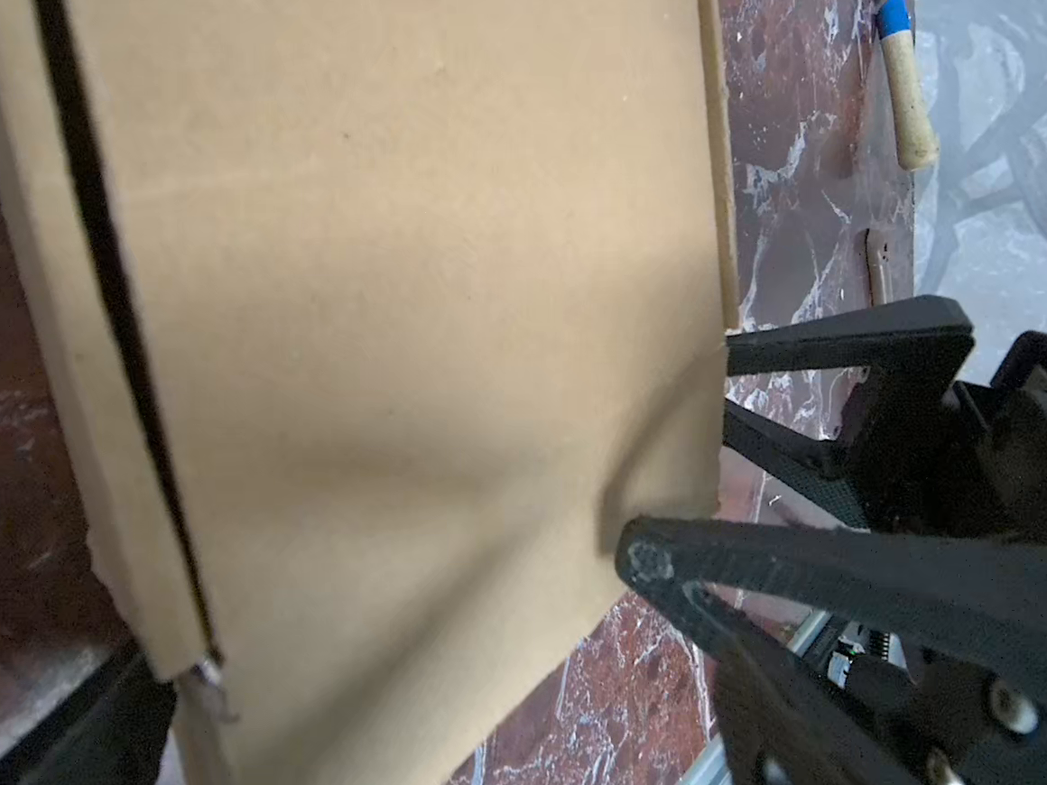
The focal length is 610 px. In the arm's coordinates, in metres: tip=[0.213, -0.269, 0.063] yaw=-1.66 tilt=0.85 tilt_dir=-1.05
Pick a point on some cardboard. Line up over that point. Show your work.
Cardboard: pixel (329, 14)
Spot straight below the gripper: (404, 652)
Offset right in the picture ≈ -0.016 m
Offset up in the picture ≈ 0.091 m
Picture right, in the arm's axes = (cos(yaw), sin(yaw)) = (cos(-1.66), sin(-1.66)) = (-0.089, -0.996)
Picture up, in the arm's axes = (-sin(yaw), cos(yaw)) = (0.996, -0.089)
Move = offset right × picture right + offset up × picture up = -0.016 × (-0.089, -0.996) + 0.091 × (0.996, -0.089) = (0.092, 0.008) m
Target = tip + move = (0.213, -0.269) + (0.092, 0.008) = (0.305, -0.261) m
Length of the move = √(0.092² + 0.008²) = 0.092 m
Lined up before the move (within 0.02 m)? 0.092 ≥ 0.02, so no
